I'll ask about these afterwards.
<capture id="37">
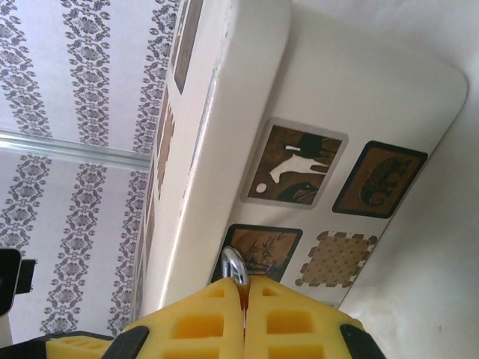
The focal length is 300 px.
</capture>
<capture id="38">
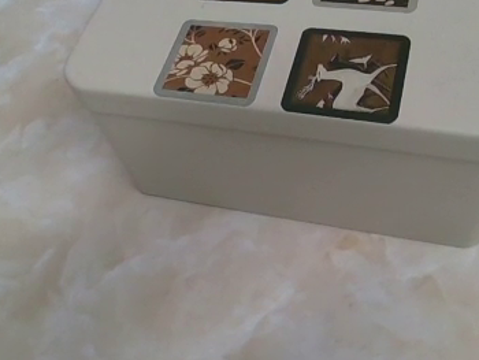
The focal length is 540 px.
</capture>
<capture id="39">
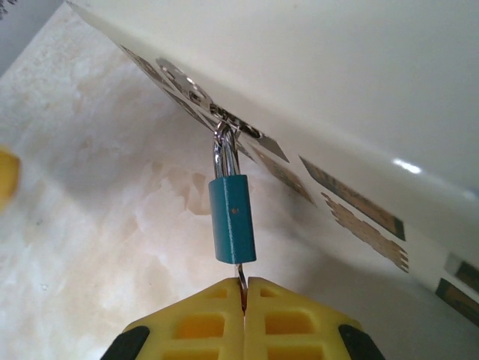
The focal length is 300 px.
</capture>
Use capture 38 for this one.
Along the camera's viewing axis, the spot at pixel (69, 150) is 11.9 inches out.
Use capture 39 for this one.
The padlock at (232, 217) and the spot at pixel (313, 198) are 1.6 inches apart.
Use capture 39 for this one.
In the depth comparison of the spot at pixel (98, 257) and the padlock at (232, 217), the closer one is the padlock at (232, 217).
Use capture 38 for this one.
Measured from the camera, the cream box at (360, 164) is 7.8 inches away.
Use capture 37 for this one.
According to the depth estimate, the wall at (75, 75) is 22.7 inches from the camera.
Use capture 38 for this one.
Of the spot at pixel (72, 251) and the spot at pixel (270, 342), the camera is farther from the spot at pixel (72, 251).
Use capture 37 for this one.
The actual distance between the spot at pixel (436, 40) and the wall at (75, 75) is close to 25.0 inches.
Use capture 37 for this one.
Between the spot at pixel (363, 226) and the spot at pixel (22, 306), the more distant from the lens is the spot at pixel (22, 306).
